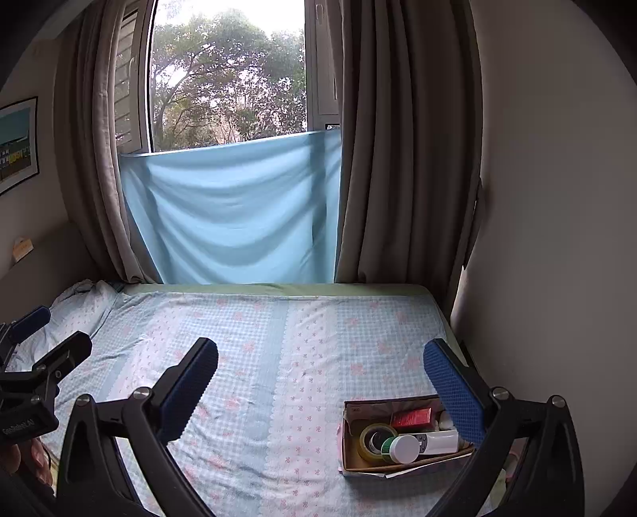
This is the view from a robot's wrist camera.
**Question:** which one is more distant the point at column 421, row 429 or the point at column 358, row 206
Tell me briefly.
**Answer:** Looks like the point at column 358, row 206.

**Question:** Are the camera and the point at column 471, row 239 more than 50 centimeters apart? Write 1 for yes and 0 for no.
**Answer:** 1

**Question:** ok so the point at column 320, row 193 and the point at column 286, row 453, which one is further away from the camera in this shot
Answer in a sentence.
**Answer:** The point at column 320, row 193 sits farther back.

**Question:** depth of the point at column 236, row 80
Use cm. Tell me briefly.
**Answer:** 78.6 centimeters or so.

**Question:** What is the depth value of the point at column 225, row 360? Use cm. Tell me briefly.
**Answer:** About 69.6 centimeters.

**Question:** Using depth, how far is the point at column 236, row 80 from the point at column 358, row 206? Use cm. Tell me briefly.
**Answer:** Straight line: 78.5 centimeters.

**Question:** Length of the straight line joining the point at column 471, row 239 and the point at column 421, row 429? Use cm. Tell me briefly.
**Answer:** Close to 69.3 centimeters.

